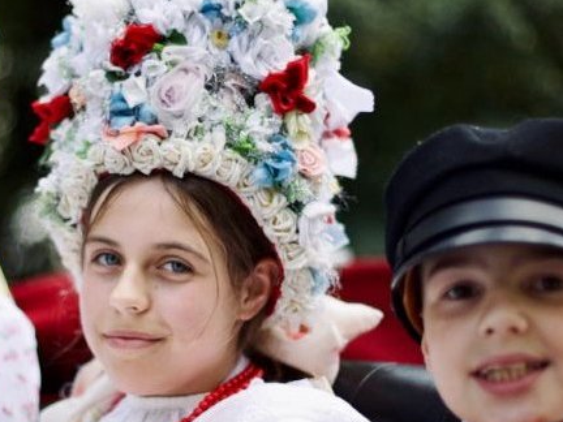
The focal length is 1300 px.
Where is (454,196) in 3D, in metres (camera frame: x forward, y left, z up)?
(1.73, -0.22, 0.02)

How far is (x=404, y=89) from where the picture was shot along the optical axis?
18.3 ft

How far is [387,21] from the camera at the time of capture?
5.21 metres

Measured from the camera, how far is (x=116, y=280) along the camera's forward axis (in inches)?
91.5

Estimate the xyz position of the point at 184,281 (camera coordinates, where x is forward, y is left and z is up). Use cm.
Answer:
(230, 17, -13)

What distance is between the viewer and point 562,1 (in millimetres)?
4956

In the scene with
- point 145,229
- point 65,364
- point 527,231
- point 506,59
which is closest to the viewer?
point 527,231

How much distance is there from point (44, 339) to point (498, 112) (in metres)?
2.67

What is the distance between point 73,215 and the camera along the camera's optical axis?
2.49 meters

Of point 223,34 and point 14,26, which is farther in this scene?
point 14,26

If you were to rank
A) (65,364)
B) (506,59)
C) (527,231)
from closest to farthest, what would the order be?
(527,231), (65,364), (506,59)

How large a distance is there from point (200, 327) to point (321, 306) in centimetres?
28

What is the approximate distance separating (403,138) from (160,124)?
350 centimetres

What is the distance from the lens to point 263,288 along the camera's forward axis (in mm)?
2407

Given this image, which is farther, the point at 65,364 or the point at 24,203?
the point at 24,203

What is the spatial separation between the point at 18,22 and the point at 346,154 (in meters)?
4.52

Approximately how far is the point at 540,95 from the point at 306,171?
299cm

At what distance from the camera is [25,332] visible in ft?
9.26

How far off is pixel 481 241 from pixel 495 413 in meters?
0.24

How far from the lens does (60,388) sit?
10.7 feet

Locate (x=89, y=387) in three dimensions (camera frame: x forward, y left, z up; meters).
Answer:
(2.67, 0.40, -0.37)

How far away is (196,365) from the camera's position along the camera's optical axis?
2.34 metres
